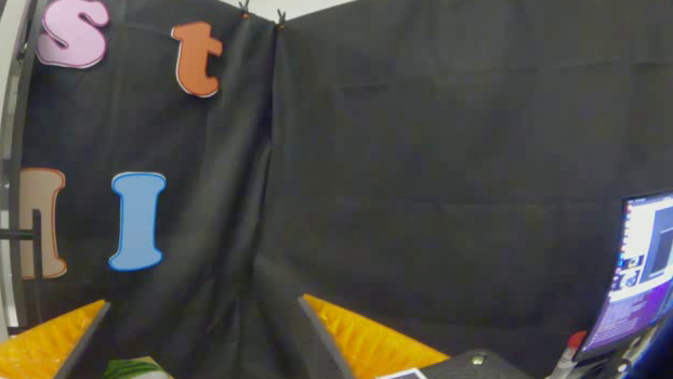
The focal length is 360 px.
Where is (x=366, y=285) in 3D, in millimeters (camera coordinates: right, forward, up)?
(99, 950, -299)

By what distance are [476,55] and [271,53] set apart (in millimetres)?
743

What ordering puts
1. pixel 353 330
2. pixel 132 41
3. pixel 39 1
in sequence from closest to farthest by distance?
pixel 353 330 → pixel 39 1 → pixel 132 41

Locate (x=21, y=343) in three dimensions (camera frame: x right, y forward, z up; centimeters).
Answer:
(-10.0, 7.3, -6.9)

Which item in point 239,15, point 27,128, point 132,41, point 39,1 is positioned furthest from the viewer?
point 239,15

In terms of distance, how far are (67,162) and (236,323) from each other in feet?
2.814

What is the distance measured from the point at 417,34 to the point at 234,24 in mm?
639

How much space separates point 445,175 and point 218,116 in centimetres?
70.2

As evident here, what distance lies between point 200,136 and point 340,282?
64.5cm

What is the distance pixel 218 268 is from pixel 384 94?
792 millimetres

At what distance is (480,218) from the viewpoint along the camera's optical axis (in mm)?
824

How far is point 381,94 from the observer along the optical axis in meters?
0.974

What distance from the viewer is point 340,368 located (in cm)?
10.0

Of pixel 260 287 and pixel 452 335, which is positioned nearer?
pixel 452 335

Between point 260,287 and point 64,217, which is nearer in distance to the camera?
point 64,217

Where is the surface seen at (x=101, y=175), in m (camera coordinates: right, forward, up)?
(-0.588, 0.722, 0.031)

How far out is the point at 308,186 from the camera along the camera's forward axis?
3.520 feet

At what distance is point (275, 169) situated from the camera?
1.137m

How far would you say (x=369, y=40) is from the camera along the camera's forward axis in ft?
3.285

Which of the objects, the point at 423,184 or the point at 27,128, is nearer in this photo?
the point at 27,128

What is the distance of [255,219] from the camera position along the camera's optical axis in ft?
3.697

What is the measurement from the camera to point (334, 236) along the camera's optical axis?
3.323 ft

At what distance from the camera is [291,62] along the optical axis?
114.7cm
